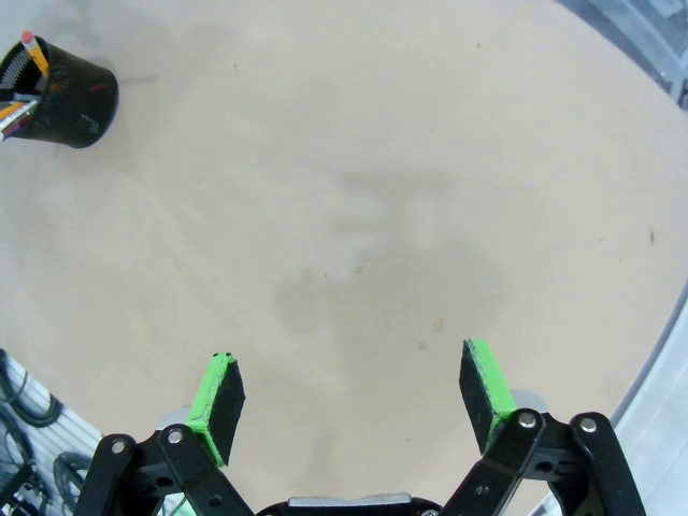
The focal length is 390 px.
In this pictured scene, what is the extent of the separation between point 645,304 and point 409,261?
24.1cm

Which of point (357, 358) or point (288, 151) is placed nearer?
point (288, 151)

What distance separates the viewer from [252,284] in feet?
0.996

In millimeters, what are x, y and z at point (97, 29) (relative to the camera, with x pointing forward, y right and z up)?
(274, -241, 230)

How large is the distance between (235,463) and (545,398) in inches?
11.62

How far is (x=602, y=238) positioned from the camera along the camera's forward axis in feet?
0.941

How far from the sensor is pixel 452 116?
0.279 meters

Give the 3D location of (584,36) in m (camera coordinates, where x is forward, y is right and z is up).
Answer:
(0.261, 0.216, 0.207)

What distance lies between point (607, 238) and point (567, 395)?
0.148 m

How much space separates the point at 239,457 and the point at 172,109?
0.317 m

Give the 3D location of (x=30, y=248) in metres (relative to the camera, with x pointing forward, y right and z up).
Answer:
(0.308, -0.323, 0.017)

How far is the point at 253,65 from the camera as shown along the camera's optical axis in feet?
0.913

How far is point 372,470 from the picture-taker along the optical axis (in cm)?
32.5

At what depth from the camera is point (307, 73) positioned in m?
0.278

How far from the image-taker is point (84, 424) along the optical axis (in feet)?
1.600

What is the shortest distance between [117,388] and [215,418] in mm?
297

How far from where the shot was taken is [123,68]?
0.920ft

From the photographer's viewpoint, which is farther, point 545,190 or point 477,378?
point 545,190

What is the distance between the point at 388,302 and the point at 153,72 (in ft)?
0.921

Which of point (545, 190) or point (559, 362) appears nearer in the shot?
point (545, 190)

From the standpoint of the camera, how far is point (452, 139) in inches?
11.09
